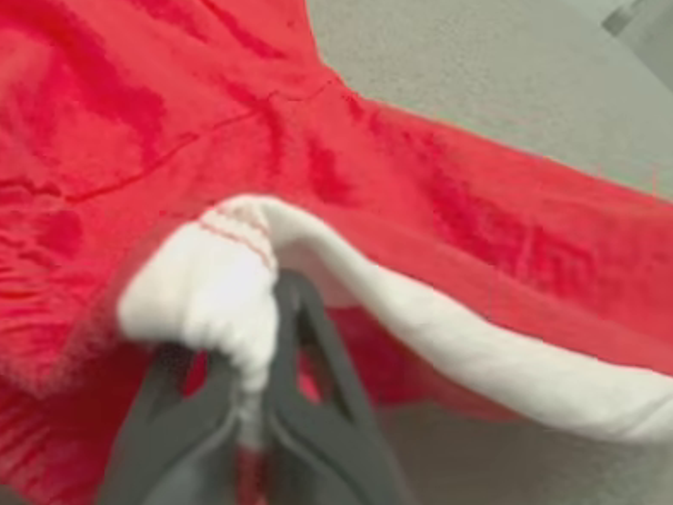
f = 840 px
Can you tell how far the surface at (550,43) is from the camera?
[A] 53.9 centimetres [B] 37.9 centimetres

[A] 53.9 centimetres

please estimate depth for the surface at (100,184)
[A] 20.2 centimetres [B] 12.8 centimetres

[A] 20.2 centimetres

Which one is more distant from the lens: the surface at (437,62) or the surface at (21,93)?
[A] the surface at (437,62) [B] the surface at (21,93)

[A] the surface at (437,62)

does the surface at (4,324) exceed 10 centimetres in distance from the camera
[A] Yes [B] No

[A] Yes

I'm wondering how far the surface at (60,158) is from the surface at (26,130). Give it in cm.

1.1 centimetres.

